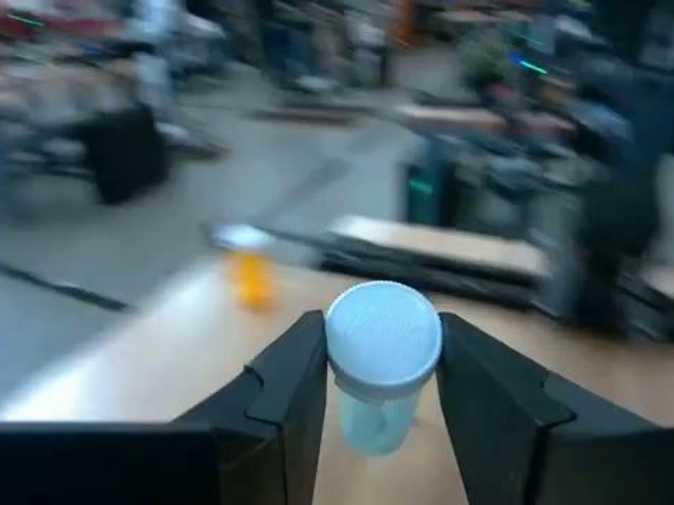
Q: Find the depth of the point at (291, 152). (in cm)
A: approx. 383.9 cm
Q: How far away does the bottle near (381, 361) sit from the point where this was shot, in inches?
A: approx. 3.8 in
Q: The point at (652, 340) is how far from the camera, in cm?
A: approx. 50.1 cm
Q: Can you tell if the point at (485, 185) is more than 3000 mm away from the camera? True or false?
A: false
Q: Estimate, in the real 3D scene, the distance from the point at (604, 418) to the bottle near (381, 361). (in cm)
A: approx. 4.6 cm
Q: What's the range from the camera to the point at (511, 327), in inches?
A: approx. 21.5 in
